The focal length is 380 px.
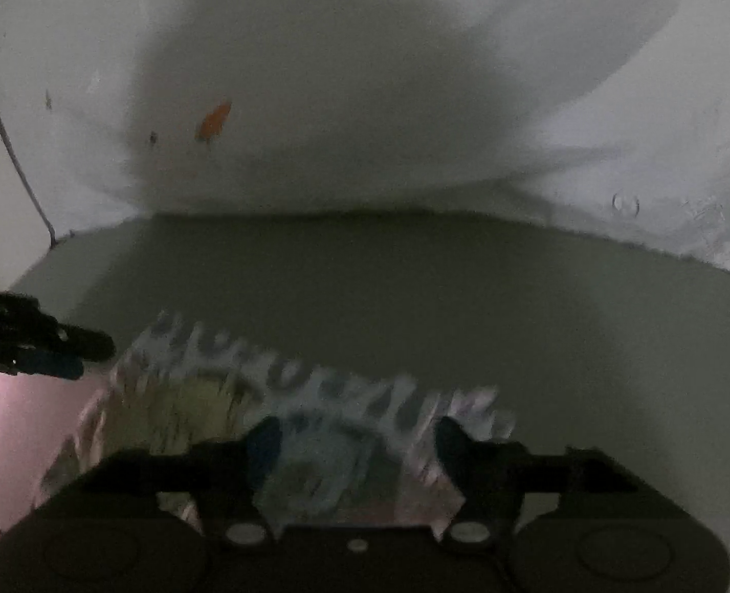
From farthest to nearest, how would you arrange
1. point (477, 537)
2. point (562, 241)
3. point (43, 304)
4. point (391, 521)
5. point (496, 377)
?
point (43, 304) → point (562, 241) → point (496, 377) → point (391, 521) → point (477, 537)

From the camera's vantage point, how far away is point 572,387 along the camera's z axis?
0.722ft

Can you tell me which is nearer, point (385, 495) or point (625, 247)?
point (385, 495)

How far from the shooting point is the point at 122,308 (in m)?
0.386

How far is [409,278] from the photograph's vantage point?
32.1 cm

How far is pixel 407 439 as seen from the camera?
0.708 feet

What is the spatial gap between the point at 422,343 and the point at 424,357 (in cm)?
1.3

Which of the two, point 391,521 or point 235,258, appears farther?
point 235,258

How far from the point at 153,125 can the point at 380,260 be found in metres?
0.316

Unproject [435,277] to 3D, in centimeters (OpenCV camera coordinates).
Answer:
(5.9, -1.6, 31.7)

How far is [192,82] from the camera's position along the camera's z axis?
1.027ft

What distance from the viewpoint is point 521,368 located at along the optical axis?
0.239 meters

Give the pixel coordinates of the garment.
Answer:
[312,415]

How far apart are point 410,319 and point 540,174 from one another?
17.0 cm

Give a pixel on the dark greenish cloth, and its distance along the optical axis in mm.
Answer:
(456, 307), 289 mm

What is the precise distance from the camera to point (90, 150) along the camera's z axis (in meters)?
0.418

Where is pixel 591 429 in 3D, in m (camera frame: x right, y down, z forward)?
(0.142, 0.080, 0.196)

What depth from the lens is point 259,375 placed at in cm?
27.2

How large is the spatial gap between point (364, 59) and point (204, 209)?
0.320 m

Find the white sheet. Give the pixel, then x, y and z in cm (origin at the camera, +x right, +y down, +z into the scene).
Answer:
(353, 77), at (-0.9, -18.2, 27.7)
